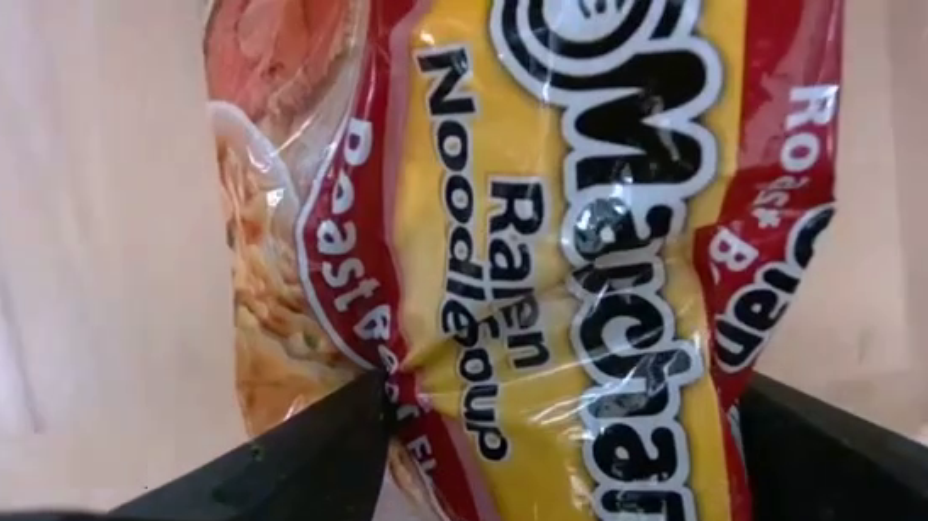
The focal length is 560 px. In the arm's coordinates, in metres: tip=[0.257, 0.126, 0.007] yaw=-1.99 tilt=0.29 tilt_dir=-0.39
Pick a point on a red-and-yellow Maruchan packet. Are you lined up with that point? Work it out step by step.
Red-and-yellow Maruchan packet: pixel (552, 255)
Going straight down, the gripper lands at: (552, 396)
Offset right in the image ≈ -0.002 m
Offset up in the image ≈ 0.027 m
Image right, in the arm's axes = (cos(yaw), sin(yaw)) = (cos(-1.99), sin(-1.99)) = (-0.407, -0.913)
Image up, in the arm's axes = (-sin(yaw), cos(yaw)) = (0.913, -0.407)
Move = offset right × image right + offset up × image up = -0.002 × (-0.407, -0.913) + 0.027 × (0.913, -0.407) = (0.025, -0.009) m
Goal = tip + move = (0.257, 0.126) + (0.025, -0.009) = (0.282, 0.117) m
Distance to move = √(0.025² + (-0.009)²) = 0.027 m
Lined up (within 0.02 m)? 0.027 ≥ 0.02, so no
